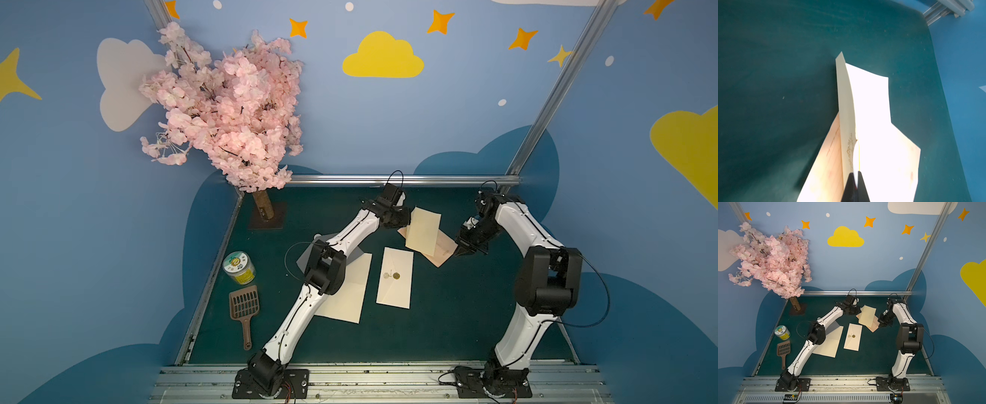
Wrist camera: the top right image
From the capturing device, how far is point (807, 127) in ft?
0.415

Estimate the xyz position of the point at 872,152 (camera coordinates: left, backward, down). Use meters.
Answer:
(-0.032, -0.167, 0.073)

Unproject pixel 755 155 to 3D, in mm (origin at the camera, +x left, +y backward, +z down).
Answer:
(87, -100, 45)

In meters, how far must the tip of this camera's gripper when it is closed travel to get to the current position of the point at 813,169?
0.056

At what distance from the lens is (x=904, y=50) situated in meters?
0.267

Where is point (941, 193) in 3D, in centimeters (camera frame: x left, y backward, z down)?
(-22.4, -25.7, 21.4)

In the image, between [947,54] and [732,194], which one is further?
[947,54]

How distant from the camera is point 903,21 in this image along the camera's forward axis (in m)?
0.282

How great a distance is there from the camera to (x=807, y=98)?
133 mm

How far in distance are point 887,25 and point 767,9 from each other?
0.208 meters

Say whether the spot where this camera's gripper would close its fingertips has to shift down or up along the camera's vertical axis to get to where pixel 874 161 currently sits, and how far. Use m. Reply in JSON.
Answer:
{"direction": "down", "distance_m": 0.029}

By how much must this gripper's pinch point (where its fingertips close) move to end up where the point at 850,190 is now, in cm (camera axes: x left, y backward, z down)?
(0.3, 2.4, -0.4)

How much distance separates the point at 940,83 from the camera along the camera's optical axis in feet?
1.149

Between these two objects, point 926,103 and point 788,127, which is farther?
point 926,103

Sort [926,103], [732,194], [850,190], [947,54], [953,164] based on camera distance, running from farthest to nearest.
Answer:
[947,54], [953,164], [926,103], [732,194], [850,190]

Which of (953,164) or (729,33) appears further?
(953,164)

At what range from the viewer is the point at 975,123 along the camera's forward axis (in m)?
0.336

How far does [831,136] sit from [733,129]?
0.290ft

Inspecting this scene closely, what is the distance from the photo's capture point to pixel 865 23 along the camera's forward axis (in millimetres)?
208

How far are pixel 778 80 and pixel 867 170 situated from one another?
0.155 m

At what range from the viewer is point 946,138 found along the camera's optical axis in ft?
1.039

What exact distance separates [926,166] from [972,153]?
0.819 feet

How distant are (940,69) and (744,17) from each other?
48.3cm

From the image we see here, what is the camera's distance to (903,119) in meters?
0.223

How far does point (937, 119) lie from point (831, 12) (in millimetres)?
343

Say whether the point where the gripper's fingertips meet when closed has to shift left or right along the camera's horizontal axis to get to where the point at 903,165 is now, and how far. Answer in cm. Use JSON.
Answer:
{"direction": "right", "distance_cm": 9.5}

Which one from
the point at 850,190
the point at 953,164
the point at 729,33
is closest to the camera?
the point at 850,190
